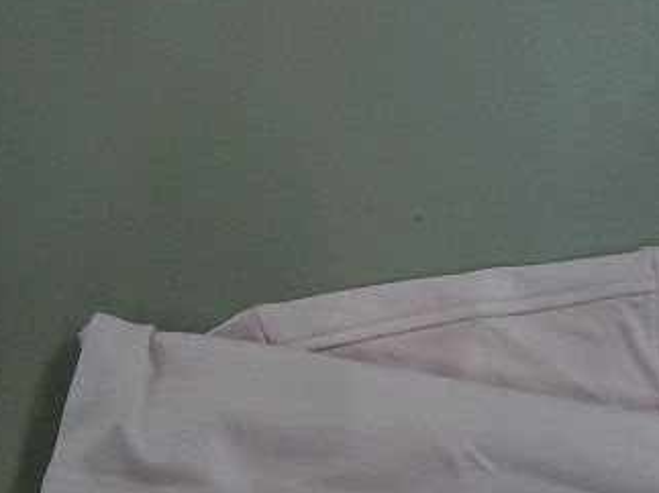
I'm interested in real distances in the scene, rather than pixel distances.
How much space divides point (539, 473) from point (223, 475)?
9.0 centimetres

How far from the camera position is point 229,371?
0.266 meters

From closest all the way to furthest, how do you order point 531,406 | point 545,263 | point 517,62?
point 531,406, point 545,263, point 517,62

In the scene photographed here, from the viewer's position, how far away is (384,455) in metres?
0.267

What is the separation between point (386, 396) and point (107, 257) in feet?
0.293

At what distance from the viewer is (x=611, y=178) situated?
1.046 ft

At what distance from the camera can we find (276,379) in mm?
268

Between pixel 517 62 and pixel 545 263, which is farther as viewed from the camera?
pixel 517 62

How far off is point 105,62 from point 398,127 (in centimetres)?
9.6

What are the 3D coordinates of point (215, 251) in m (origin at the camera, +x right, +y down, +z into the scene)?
(-0.034, 0.001, 0.283)

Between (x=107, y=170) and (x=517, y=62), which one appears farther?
(x=517, y=62)

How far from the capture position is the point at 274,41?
0.310m

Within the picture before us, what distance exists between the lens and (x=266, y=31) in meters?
0.311

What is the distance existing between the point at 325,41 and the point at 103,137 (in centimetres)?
8.1

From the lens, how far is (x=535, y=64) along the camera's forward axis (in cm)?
32.8

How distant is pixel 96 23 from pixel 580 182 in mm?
166

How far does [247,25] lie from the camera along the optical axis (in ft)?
1.017

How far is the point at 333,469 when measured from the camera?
26.4 centimetres

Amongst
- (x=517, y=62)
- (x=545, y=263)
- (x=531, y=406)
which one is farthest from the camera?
(x=517, y=62)

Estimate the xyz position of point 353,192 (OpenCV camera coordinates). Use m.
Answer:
(0.008, -0.017, 0.298)

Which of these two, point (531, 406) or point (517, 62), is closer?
point (531, 406)

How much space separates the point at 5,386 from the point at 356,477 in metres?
0.098

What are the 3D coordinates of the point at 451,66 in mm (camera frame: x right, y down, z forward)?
(42, -62, 321)
